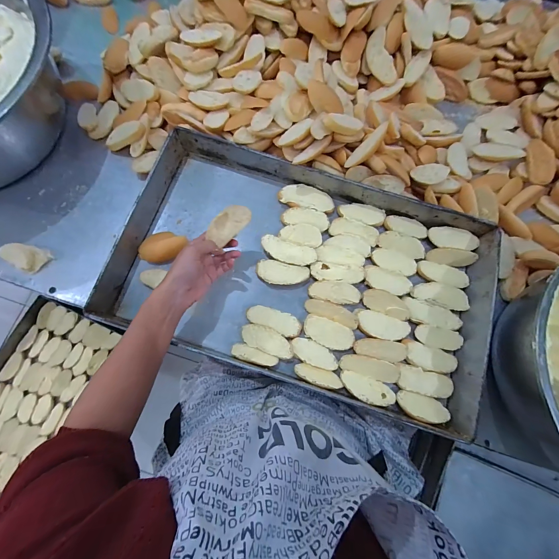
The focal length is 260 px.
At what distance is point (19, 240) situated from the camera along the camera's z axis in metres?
0.48

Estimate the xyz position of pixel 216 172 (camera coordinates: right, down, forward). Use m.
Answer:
(-0.126, -0.215, 0.532)

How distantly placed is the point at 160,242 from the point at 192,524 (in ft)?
1.38

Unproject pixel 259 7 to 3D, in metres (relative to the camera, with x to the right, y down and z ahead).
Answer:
(-0.041, -0.557, 0.545)

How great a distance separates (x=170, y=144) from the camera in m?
0.49

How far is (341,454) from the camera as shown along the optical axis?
25.5cm

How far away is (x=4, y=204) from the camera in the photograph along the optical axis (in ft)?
1.61

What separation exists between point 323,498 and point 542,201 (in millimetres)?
685

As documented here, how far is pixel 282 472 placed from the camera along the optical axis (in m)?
0.20

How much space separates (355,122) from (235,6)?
1.190 ft

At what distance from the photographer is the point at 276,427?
9.71 inches

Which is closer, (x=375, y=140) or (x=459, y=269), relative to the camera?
(x=375, y=140)

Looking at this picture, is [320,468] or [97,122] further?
[97,122]

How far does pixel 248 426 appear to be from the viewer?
10.16 inches

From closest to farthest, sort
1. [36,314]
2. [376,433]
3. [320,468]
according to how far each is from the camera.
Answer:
[320,468], [376,433], [36,314]

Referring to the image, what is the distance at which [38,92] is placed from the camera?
47.3 cm

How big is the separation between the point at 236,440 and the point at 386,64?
2.386ft

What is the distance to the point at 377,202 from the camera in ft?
1.67

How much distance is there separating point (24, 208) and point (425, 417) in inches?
31.17

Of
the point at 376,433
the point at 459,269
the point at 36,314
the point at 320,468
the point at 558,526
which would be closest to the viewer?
the point at 320,468

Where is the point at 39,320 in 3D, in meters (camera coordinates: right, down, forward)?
(-0.797, 0.136, 0.866)

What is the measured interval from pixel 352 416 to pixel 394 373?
0.11m

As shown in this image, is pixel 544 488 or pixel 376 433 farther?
pixel 544 488
